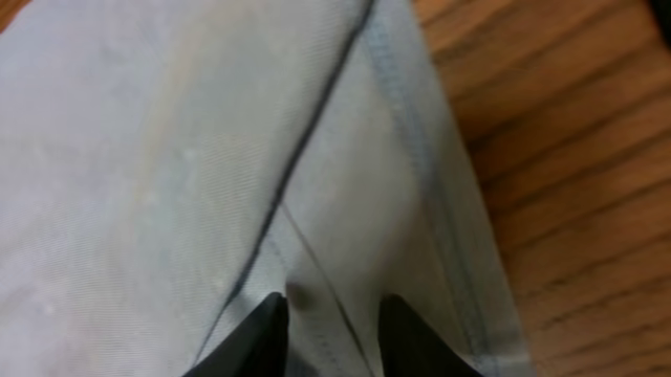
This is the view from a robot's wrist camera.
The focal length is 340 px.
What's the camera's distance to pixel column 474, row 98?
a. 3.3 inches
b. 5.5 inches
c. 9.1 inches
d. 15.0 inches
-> a
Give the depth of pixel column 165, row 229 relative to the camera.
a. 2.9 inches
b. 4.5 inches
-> b
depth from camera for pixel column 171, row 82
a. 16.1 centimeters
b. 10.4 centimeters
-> b
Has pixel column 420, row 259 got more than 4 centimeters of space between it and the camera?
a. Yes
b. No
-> a
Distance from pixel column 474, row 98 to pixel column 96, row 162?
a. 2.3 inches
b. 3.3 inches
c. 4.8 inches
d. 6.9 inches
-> c
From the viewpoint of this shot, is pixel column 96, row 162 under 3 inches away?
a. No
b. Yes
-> a
